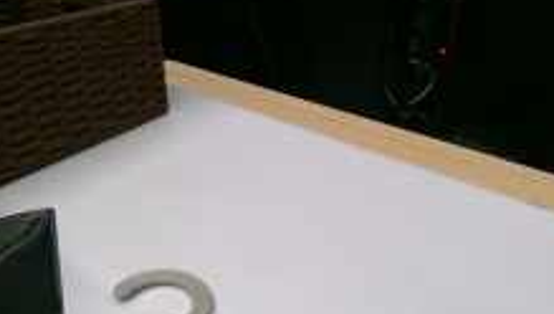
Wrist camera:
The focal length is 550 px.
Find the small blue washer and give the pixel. Not in this picture.
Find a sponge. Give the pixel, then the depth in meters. Not in view.
